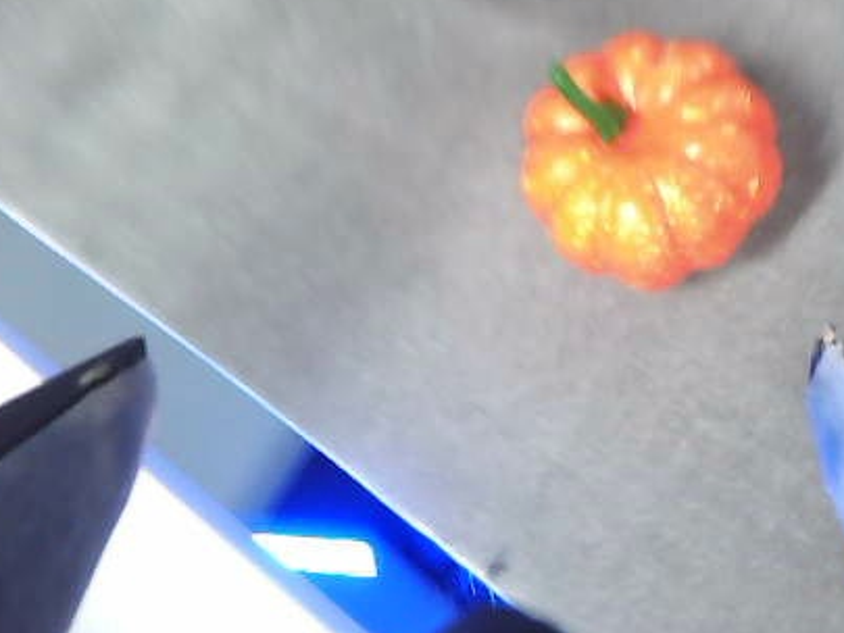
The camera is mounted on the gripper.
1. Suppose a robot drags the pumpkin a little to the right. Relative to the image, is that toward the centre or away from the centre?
away from the centre
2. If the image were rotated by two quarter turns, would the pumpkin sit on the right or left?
left
